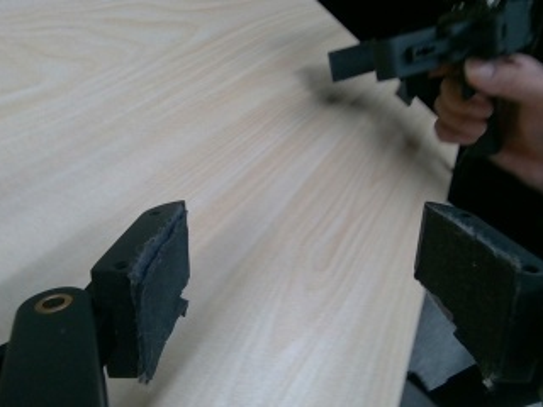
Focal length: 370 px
1. Compute the depth of point x=419, y=307 in camera coordinates. Answer in cm. Return JSON.
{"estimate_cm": 22.6}
2. Which is the more distant of point x=459, y=78 and point x=321, y=317? Return JSON.
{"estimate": "point x=459, y=78"}
3. Of the two, point x=241, y=333 and point x=148, y=36, which one is farther back? Return JSON.
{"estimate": "point x=148, y=36"}
